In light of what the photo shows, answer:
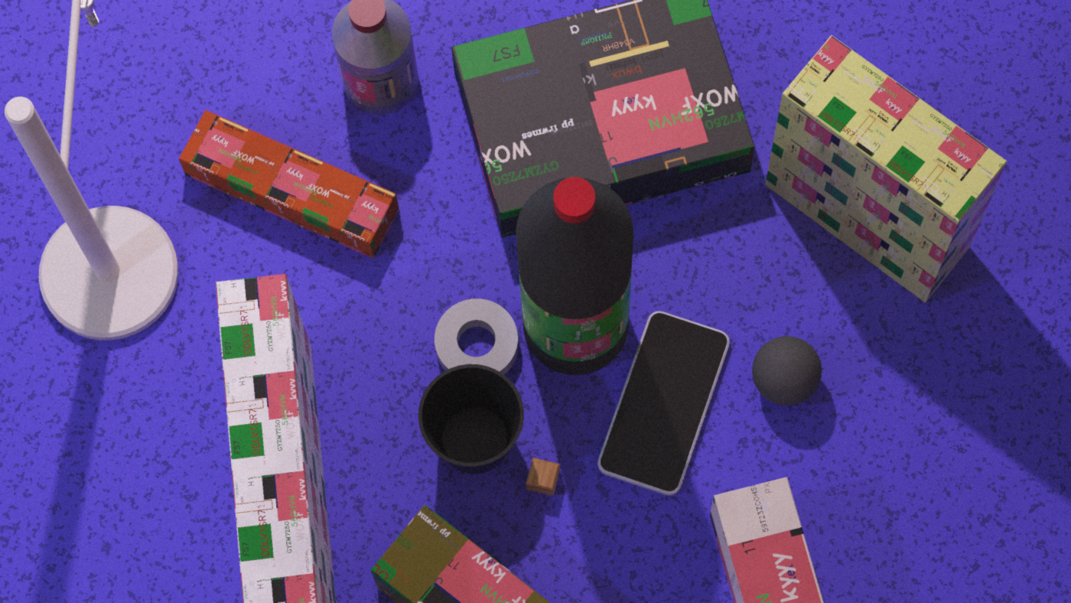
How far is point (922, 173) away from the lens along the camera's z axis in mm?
1989

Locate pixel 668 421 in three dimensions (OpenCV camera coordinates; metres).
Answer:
(0.109, 0.098, 2.135)

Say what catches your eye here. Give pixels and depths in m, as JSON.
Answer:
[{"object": "bolt", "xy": [89, 11], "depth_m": 2.051}, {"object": "cup", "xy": [471, 417], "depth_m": 2.144}]

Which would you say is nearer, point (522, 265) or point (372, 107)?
point (522, 265)

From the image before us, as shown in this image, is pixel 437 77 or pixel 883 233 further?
pixel 437 77

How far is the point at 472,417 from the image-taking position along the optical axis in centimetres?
214.4

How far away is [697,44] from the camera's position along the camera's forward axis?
2179 millimetres

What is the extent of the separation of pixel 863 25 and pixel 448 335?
45.4 centimetres

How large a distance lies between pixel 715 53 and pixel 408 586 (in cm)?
51.7

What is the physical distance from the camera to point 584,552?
211.2cm

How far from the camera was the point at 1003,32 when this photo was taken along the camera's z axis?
7.362 ft

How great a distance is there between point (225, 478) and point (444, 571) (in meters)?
0.219

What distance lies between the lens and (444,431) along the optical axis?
84.28 inches

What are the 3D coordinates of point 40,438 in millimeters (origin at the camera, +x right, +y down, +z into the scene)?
(-408, 113, 2149)

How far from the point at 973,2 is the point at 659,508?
0.526 m

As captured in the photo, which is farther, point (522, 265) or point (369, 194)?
point (369, 194)

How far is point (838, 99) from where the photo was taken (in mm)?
2008

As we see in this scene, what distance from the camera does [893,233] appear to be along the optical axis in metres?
2.092
